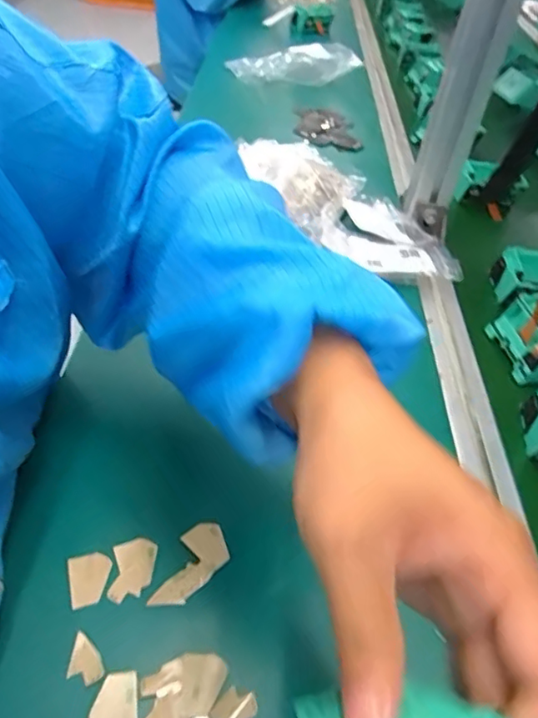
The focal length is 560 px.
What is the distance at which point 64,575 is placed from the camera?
1.058 feet

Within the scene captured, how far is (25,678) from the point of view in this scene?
284 millimetres

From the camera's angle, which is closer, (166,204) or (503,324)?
(166,204)

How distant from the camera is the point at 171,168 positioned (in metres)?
0.316

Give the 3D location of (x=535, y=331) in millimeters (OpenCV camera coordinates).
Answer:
(229, -24, 485)

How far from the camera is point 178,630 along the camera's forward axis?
30.8 cm

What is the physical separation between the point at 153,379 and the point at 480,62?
1.370 ft

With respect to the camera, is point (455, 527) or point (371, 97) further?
point (371, 97)

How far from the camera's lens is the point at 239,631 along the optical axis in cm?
30.9

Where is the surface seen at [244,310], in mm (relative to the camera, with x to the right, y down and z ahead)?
(-10, -20, 235)

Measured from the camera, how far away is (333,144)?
783 mm

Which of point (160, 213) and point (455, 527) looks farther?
point (160, 213)

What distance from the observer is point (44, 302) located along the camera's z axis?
0.284 meters

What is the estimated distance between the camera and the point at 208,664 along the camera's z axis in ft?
0.970

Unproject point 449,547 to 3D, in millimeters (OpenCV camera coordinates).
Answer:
(56, 58, 175)

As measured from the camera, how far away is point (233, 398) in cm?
23.7

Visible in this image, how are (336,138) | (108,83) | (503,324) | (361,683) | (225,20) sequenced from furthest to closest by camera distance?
(225,20) → (336,138) → (503,324) → (108,83) → (361,683)

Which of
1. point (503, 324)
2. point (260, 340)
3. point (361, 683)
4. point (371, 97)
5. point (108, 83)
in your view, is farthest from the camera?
point (371, 97)

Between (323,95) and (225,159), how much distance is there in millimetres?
668

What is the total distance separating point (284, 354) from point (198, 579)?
0.173 m

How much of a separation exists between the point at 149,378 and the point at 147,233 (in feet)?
0.499

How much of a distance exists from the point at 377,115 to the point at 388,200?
1.106 feet

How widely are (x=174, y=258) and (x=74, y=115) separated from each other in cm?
8.0
